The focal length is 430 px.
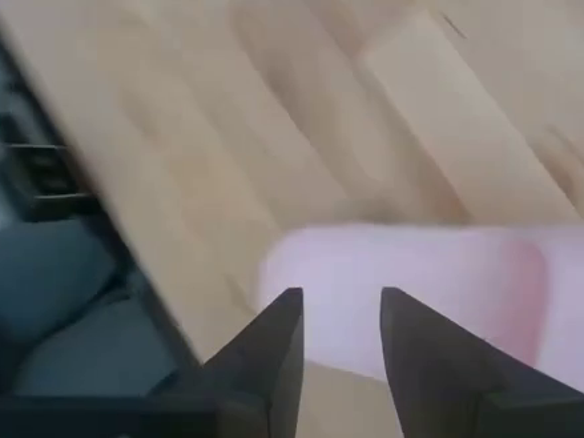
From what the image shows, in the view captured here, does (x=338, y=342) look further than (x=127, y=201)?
No

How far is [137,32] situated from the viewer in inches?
11.85

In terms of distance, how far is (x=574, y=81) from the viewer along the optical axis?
197 mm

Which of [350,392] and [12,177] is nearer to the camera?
[350,392]

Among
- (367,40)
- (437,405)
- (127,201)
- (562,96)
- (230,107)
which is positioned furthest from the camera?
(127,201)

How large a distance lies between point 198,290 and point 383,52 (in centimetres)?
19.0

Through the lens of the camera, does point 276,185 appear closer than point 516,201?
No

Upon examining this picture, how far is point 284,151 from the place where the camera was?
0.855 ft

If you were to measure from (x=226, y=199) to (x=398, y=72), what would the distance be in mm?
129

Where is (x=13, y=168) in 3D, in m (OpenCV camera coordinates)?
(-0.195, -0.035, 0.307)

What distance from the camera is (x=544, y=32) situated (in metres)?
0.200

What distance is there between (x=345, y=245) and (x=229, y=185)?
9.6 centimetres

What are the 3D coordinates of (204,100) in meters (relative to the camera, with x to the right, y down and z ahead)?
(-0.056, -0.076, 0.282)

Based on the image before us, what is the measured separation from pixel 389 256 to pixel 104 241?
0.222 meters

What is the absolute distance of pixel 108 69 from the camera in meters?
0.314

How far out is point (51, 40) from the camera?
336 mm

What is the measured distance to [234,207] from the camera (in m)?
0.277

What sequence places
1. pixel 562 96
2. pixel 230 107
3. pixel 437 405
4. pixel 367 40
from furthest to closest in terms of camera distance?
pixel 230 107
pixel 367 40
pixel 562 96
pixel 437 405

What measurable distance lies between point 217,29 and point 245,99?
49mm

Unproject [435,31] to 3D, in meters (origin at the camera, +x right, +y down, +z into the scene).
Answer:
(0.074, -0.097, 0.221)

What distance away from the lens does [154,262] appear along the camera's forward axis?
30.7 centimetres

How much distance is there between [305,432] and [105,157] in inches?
9.33

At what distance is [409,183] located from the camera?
0.232m
